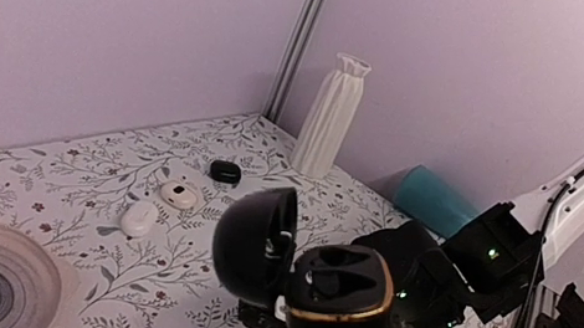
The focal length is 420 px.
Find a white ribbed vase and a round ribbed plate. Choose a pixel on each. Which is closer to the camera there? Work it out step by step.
White ribbed vase: at (332, 113), depth ≈ 77.7 cm
Round ribbed plate: at (3, 281), depth ≈ 31.9 cm
Depths: 31.9 < 77.7
Closer to the camera: round ribbed plate
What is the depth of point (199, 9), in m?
0.708
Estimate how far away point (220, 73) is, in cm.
84.3
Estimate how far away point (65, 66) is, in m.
0.537
